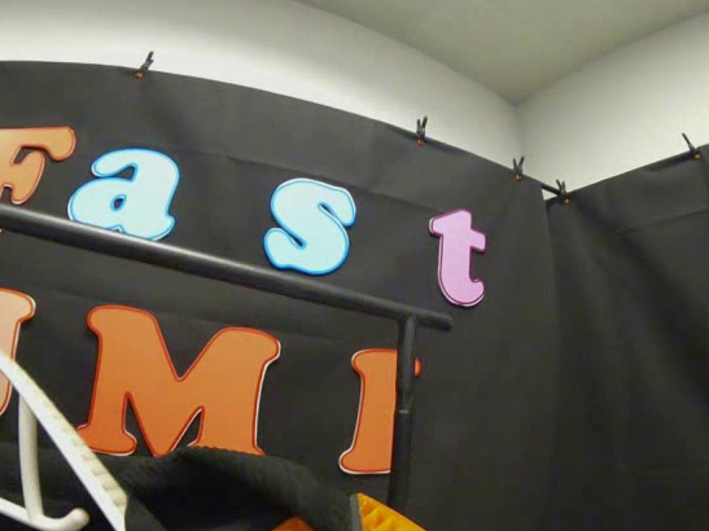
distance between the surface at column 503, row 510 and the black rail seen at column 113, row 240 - 112.7 cm.
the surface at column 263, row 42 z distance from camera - 164.9 cm.
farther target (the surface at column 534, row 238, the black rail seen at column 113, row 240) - The surface at column 534, row 238.
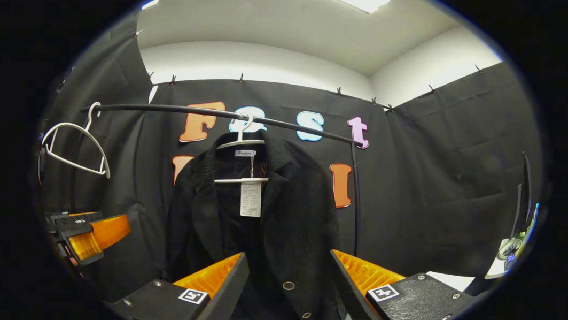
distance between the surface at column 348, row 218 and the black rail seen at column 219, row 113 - 99.7 cm.
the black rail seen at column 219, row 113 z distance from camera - 41.3 cm.
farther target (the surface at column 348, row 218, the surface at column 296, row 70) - The surface at column 296, row 70.
